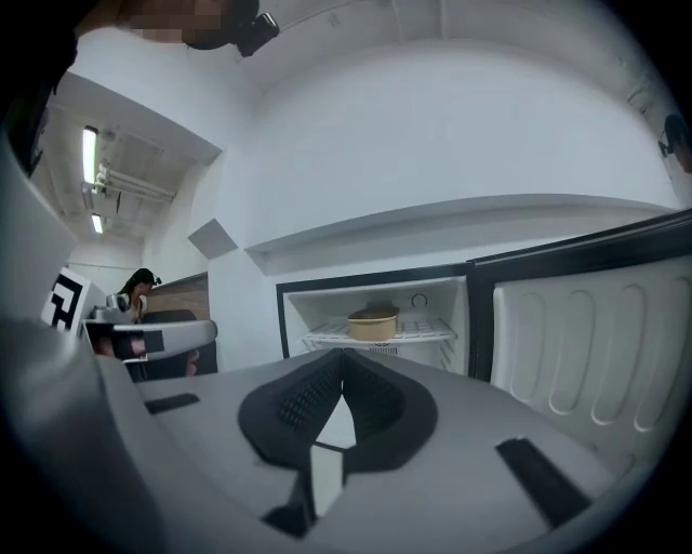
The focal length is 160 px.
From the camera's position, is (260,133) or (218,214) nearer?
(218,214)

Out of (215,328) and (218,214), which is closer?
(215,328)

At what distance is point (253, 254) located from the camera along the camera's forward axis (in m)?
0.876

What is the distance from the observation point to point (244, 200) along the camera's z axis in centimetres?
82.9

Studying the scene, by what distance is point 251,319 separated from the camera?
757mm

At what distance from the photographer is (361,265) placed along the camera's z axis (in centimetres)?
75.8

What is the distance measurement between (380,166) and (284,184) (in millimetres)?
481

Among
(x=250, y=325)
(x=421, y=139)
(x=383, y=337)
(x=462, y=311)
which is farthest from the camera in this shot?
(x=250, y=325)

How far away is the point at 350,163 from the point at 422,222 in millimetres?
408

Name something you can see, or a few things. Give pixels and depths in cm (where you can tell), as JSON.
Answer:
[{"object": "white wire shelf", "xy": [427, 332]}, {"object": "door liner", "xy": [584, 335]}, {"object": "container", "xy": [373, 324], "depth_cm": 33.6}]

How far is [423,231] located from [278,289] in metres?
0.629

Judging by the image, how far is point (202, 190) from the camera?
0.763 m

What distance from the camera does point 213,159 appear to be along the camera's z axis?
772 millimetres

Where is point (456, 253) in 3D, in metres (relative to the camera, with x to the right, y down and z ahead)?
(0.474, -0.087, 0.622)

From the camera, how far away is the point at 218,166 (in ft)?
2.380

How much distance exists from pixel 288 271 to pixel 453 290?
2.674 ft

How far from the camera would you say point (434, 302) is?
0.437m

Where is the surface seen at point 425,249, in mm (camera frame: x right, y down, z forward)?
(344, -108, 668)
